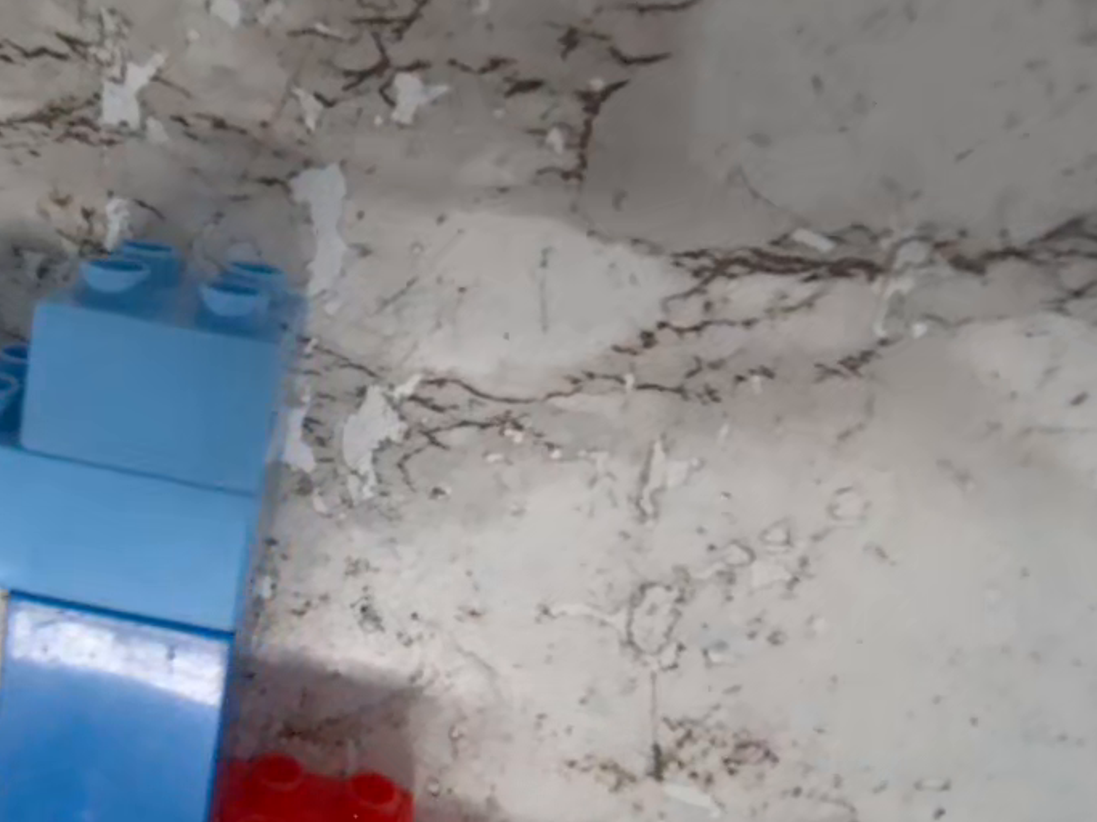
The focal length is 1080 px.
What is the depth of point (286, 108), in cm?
16.2
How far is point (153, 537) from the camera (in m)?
0.143
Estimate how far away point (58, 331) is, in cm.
13.7
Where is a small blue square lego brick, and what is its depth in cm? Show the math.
Position in the image: (161, 360)
Edge pixels: (31, 334), (287, 385)
Apparent size = √((287 − 31)² + (385 − 334)²) = 261 px
Real size ≈ 3.3 cm
Depth = focal length × real size ÷ apparent size = 1080 × 3.3 ÷ 261 = 13.7 cm
